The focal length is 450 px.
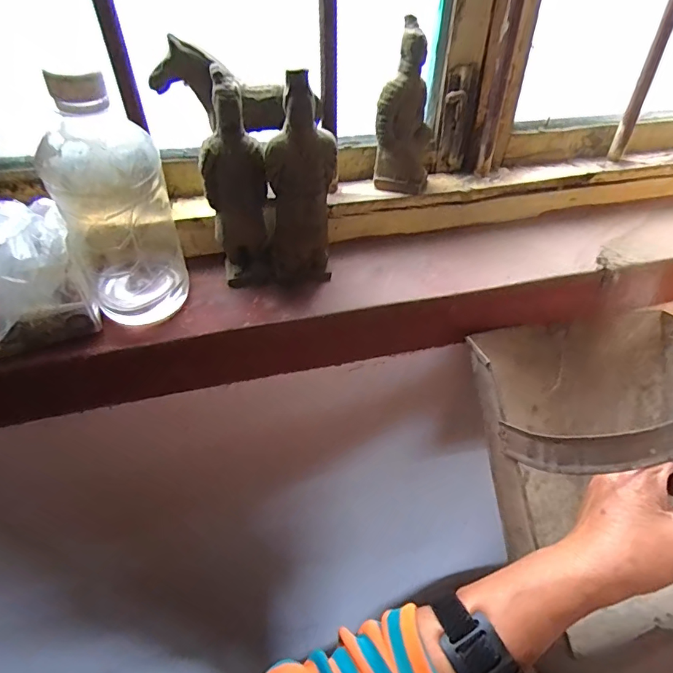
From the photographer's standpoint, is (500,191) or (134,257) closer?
(134,257)

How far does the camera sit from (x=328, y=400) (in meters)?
0.444

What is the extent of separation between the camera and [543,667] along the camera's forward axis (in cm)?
79.3

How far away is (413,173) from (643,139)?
281mm

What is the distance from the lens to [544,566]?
307 mm

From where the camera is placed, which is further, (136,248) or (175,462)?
(175,462)

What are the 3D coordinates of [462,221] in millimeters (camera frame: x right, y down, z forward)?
(126, -114, 444)

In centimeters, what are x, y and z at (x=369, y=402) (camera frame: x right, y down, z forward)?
(3.4, 6.8, 45.6)

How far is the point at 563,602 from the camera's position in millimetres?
290

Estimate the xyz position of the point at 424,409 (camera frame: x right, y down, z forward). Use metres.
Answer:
(0.094, 0.078, 0.480)

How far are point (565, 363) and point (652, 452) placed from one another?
13.2 centimetres

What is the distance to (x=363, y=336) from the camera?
0.396m

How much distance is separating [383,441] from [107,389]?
0.988ft

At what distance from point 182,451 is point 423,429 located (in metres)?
0.267

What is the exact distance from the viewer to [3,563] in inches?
19.73

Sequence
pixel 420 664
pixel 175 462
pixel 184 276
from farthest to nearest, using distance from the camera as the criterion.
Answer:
pixel 175 462 → pixel 184 276 → pixel 420 664

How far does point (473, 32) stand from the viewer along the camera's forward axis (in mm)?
374

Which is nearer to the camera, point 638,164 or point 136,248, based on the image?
point 136,248

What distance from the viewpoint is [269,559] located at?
0.635 metres

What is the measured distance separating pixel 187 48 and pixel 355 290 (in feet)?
0.692

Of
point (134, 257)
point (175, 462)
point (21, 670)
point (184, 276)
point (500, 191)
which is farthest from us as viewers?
point (21, 670)

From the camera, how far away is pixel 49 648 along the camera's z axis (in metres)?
0.650

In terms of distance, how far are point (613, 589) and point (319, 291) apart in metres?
0.294
